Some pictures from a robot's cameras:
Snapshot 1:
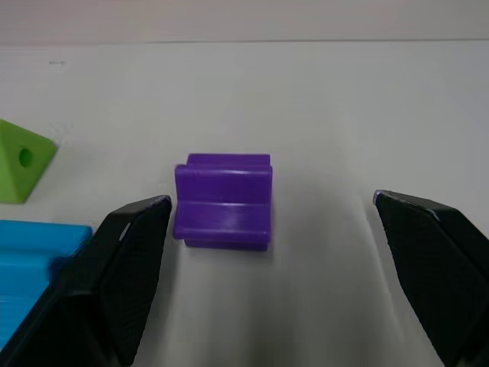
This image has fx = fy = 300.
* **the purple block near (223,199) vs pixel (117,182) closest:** the purple block near (223,199)
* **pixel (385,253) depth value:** 9.8 cm
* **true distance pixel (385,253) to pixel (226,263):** 5.3 cm
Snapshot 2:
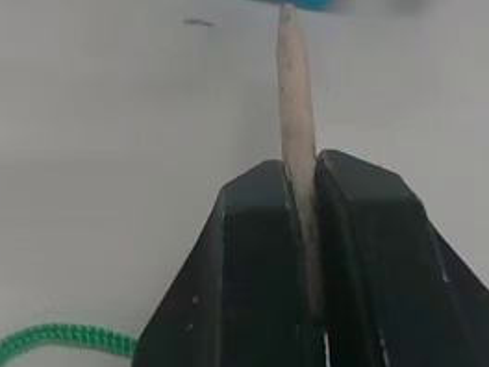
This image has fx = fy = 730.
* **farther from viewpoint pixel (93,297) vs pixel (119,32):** pixel (119,32)
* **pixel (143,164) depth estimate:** 13.0 cm
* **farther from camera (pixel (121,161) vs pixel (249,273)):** pixel (121,161)
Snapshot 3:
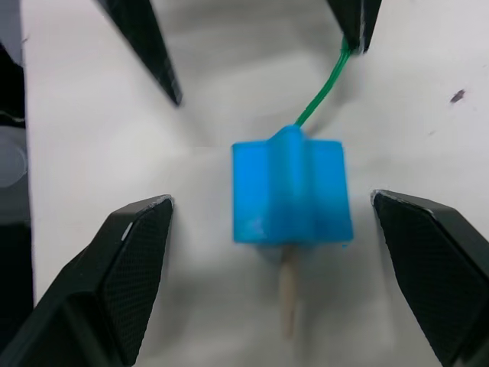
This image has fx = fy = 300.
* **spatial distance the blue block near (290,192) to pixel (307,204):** 0.6 cm
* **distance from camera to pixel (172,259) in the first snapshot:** 9.8 cm
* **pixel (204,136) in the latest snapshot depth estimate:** 11.4 cm
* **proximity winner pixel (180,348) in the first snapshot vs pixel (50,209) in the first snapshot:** pixel (180,348) in the first snapshot
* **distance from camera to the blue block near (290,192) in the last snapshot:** 8.1 cm
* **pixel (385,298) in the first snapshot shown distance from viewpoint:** 8.9 cm
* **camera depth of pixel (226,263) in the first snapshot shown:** 9.7 cm
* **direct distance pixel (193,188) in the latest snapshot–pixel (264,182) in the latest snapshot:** 3.0 cm
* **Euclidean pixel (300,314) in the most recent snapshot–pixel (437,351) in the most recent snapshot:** 3.6 cm
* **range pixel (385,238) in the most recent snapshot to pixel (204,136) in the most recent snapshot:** 7.3 cm
